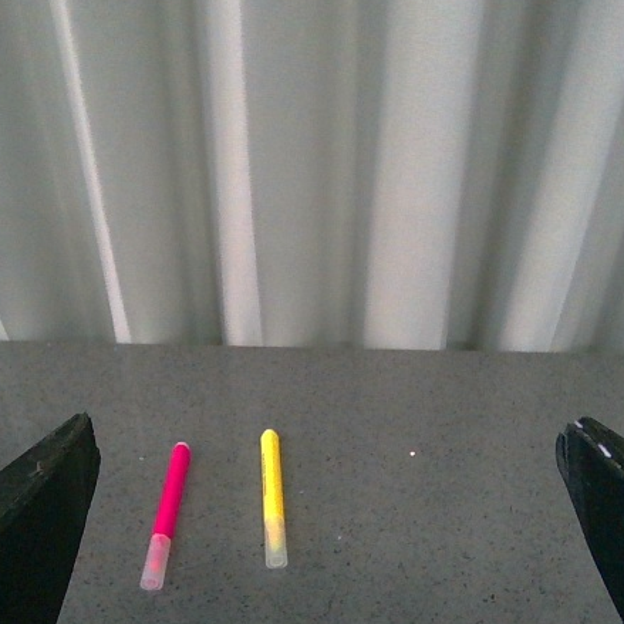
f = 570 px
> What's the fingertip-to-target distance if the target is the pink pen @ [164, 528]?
364 mm
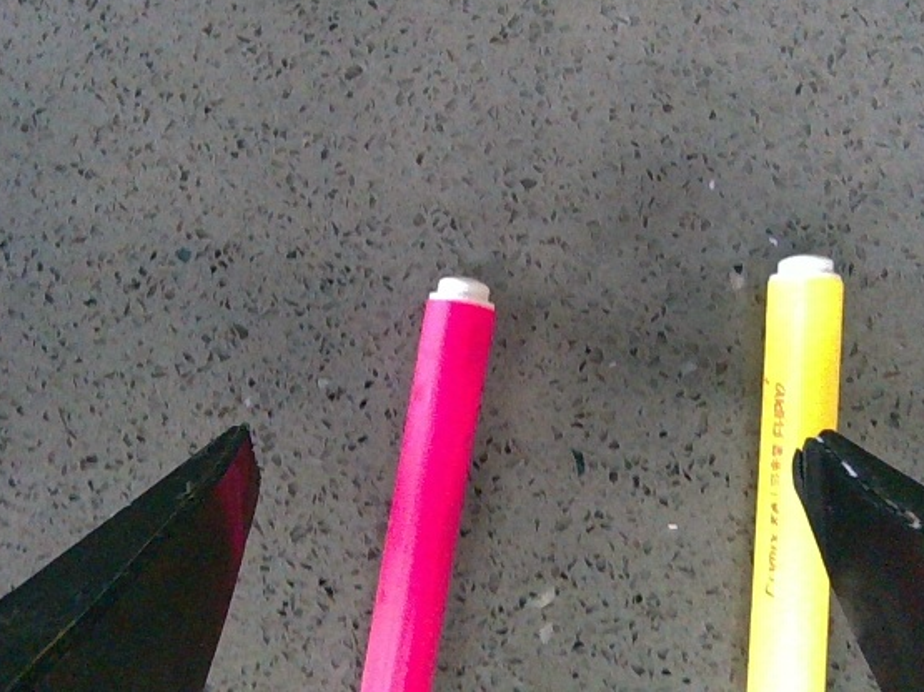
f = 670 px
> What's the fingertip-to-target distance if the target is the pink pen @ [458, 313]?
49 mm
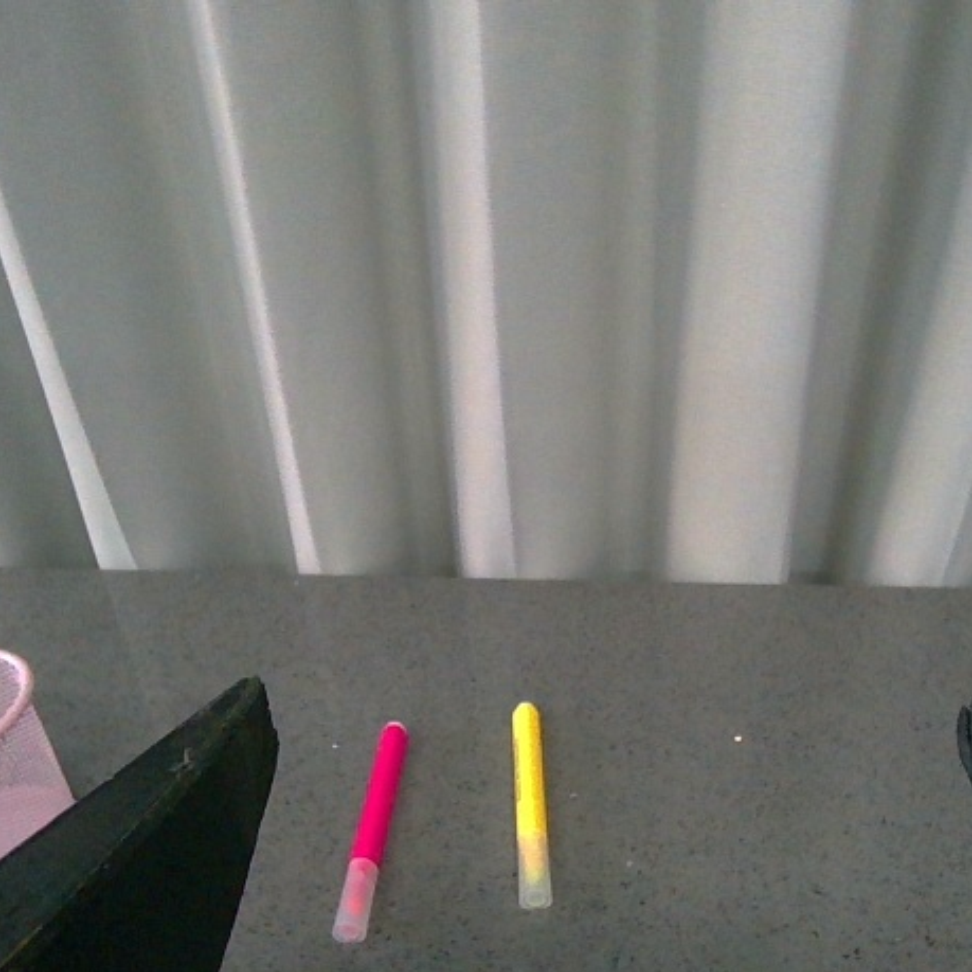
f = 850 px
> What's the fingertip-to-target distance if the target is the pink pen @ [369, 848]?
365 mm
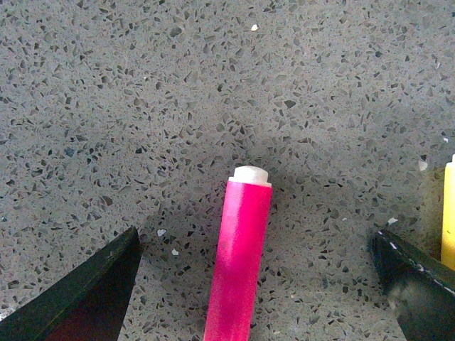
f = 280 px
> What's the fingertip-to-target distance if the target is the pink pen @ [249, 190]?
19 mm
